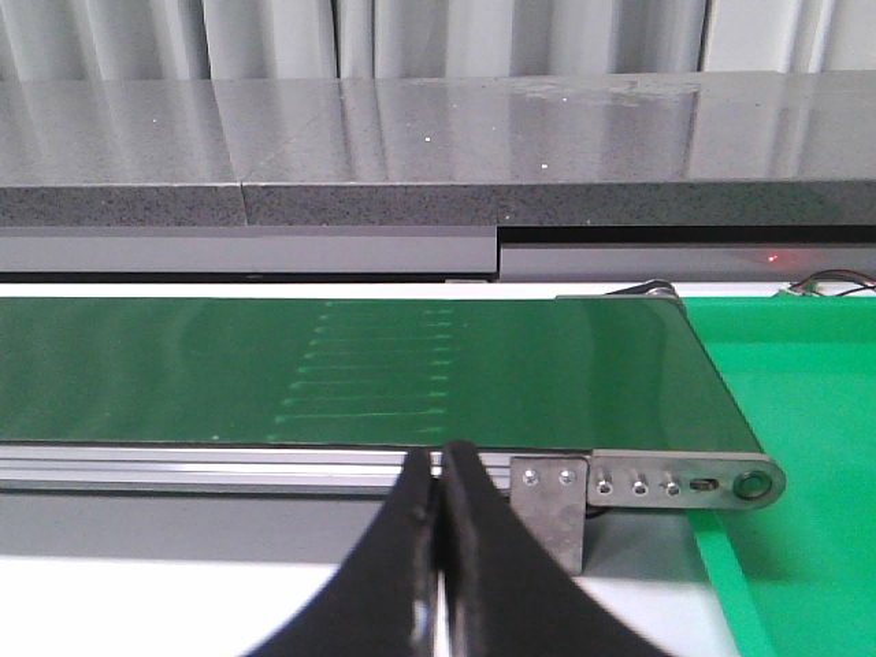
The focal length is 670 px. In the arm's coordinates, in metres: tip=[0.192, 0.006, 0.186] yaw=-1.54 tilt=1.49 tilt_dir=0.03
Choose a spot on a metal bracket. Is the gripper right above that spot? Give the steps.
Metal bracket: pixel (549, 485)
Spot straight below the gripper: below the picture
Error right in the picture ≈ 0.046 m
Error up in the picture ≈ 0.146 m
Picture right, in the arm's axes = (cos(yaw), sin(yaw)) = (cos(-1.54), sin(-1.54)) = (0.031, -1.000)
Picture up, in the arm's axes = (-sin(yaw), cos(yaw)) = (1.000, 0.031)
Move = error right * picture right + error up * picture up = 0.046 * (0.031, -1.000) + 0.146 * (1.000, 0.031) = (0.147, -0.041) m
Target = tip + move = (0.192, 0.006) + (0.147, -0.041) = (0.339, -0.035) m
Distance to move = sqrt(0.147^2 + (-0.041)^2) = 0.153 m
Lined up (within 0.02 m)? 0.153 >= 0.02, so no
